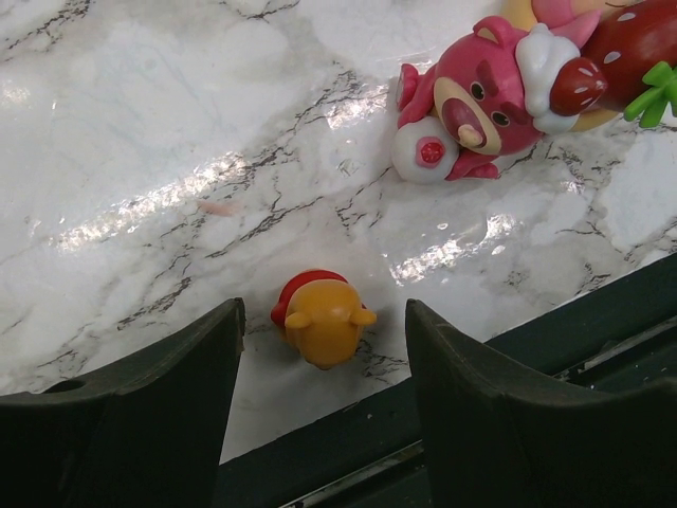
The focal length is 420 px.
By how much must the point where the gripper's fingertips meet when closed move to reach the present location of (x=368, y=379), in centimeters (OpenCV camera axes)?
(1.7, 2.9, 1.6)

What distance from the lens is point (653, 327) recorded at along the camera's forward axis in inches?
7.11

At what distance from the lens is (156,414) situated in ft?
0.267

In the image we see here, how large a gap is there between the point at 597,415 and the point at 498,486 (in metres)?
0.032

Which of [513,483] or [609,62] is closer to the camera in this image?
[513,483]

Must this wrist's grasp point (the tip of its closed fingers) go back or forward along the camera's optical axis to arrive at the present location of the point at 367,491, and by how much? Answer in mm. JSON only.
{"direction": "forward", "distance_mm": 22}

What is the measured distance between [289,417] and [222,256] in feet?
0.224

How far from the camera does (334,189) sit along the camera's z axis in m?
0.156

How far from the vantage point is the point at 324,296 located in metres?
0.117

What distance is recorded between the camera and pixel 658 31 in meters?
0.109

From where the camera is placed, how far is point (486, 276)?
166 mm

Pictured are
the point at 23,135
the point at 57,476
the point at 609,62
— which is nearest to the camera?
the point at 57,476

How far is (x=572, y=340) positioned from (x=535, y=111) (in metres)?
0.113

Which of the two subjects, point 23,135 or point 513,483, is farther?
point 23,135

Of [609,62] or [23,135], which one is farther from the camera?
[23,135]

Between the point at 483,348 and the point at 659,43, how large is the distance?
94mm

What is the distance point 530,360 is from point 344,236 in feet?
0.313

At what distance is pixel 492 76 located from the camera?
105mm

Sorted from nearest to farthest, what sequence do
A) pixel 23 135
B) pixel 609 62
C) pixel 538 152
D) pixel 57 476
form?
pixel 57 476 < pixel 609 62 < pixel 23 135 < pixel 538 152

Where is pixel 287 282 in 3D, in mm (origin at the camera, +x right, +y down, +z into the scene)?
(-20, 9, 157)

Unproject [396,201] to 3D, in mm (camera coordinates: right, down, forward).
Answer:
(21, -22, 159)

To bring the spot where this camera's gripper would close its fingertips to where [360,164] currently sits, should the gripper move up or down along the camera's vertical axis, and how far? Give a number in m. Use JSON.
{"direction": "up", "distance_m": 0.054}

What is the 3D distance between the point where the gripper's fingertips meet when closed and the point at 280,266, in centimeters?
2.4

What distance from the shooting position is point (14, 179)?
143mm

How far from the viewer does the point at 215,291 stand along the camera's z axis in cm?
15.5

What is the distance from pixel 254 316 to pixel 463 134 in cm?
9.7

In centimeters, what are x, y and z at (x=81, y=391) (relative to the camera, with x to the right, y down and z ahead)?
(-4.6, 2.3, 7.2)
